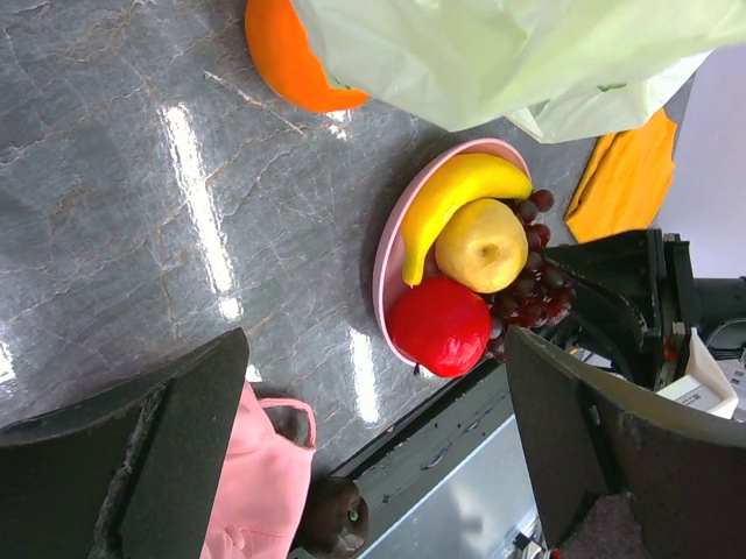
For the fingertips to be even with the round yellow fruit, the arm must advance 15 cm.
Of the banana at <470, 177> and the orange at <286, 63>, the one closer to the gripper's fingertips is the orange.
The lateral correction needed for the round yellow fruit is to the right.
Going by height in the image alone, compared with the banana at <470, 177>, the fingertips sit lower.
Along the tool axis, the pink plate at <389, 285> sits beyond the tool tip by 14 cm.
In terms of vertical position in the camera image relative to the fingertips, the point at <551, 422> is further down.
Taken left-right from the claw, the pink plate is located 1 cm to the right.
